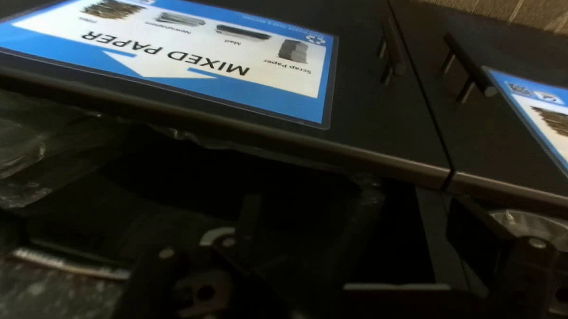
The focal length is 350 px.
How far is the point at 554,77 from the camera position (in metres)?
0.468

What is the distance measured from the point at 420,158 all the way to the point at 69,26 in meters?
0.321

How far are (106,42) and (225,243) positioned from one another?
0.881 feet

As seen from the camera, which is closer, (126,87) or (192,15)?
(126,87)

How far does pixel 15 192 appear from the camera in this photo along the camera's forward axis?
1.210 feet

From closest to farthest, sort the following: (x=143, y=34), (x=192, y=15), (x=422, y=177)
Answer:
1. (x=422, y=177)
2. (x=143, y=34)
3. (x=192, y=15)

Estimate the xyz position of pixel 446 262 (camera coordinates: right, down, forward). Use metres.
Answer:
(0.097, 0.061, 0.207)

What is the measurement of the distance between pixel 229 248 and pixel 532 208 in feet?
0.801

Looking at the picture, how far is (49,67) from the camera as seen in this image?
0.259 m

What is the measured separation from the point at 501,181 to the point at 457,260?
0.080 m

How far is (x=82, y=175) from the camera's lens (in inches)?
16.77

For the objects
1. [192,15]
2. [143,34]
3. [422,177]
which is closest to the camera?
[422,177]

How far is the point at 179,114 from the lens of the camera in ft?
0.816

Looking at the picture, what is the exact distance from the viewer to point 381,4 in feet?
2.134

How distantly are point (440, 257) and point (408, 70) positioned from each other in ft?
0.796

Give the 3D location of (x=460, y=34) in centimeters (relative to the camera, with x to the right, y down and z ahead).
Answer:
(29.4, -21.0, 57.8)

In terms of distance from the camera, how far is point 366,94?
317mm

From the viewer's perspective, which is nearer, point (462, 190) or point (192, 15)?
point (462, 190)

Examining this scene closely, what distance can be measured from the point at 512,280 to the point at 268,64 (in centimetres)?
27.7

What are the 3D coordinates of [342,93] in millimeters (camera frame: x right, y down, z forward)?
(52, -59, 309)

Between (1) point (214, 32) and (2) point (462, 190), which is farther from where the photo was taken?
(1) point (214, 32)

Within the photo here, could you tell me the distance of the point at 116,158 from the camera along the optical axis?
43.4cm

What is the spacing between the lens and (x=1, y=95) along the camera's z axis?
0.300m
